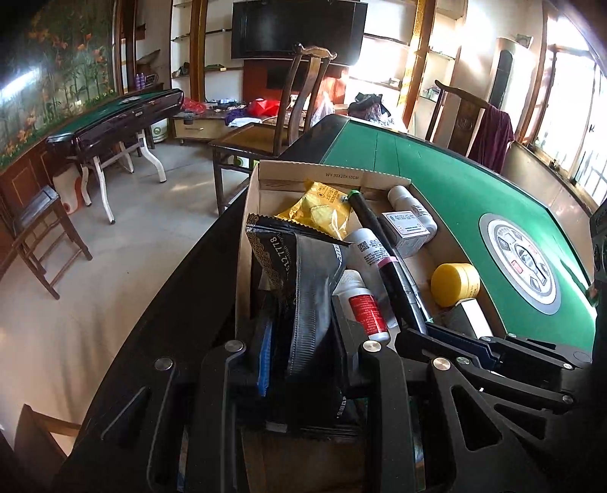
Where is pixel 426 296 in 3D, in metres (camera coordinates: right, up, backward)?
(0.119, -0.046, -0.196)

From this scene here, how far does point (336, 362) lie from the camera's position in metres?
0.08

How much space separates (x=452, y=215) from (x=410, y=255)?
16.6 centimetres

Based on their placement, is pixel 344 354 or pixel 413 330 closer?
pixel 344 354

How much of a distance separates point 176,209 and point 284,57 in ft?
5.53

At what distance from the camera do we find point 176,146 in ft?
7.11

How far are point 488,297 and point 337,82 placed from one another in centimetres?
231.1

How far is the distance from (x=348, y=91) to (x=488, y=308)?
233.6 centimetres

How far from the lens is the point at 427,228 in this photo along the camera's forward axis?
22.7 cm

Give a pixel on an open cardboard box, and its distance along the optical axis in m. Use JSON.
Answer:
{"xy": [341, 175], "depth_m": 0.270}

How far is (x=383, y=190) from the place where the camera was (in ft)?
0.95

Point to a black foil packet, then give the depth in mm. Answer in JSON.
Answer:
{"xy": [299, 273], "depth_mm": 109}

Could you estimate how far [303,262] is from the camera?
11.4 cm

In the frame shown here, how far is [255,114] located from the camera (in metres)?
1.92

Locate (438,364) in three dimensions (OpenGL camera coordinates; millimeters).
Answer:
(49, -41, -65)

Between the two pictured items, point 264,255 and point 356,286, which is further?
point 356,286

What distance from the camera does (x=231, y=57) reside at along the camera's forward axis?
1.71 meters

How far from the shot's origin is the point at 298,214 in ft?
0.69

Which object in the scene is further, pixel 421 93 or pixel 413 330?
pixel 421 93
